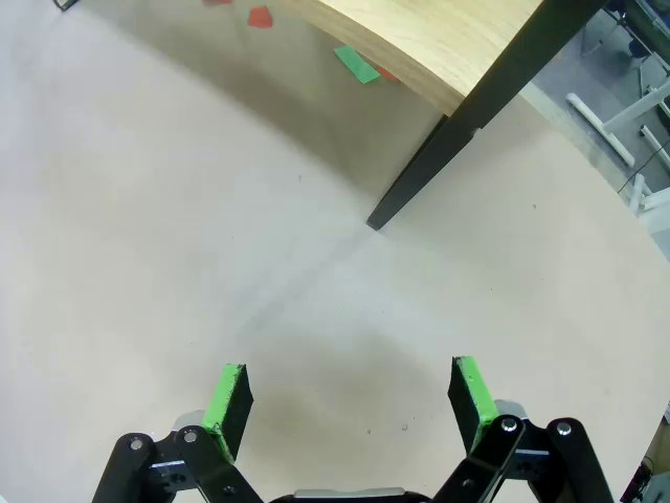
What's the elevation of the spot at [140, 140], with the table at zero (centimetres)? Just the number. 0.0
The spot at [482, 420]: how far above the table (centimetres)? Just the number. 16.1
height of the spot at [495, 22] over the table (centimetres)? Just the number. 16.2
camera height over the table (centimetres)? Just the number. 25.7
